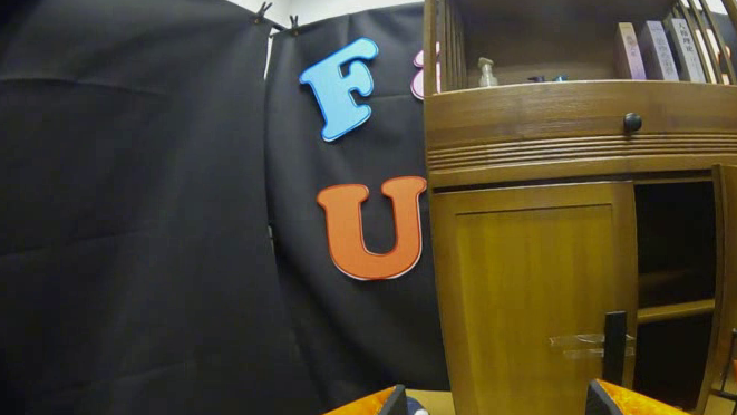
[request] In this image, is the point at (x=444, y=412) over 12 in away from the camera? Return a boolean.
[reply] True
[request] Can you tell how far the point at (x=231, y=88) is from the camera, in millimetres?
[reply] 857 mm.
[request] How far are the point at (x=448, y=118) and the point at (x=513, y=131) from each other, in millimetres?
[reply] 87 mm.
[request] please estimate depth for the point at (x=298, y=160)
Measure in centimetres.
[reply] 98.2 cm.
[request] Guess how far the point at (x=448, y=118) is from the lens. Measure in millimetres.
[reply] 447 mm.
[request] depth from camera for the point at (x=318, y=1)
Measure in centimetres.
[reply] 115.1 cm.
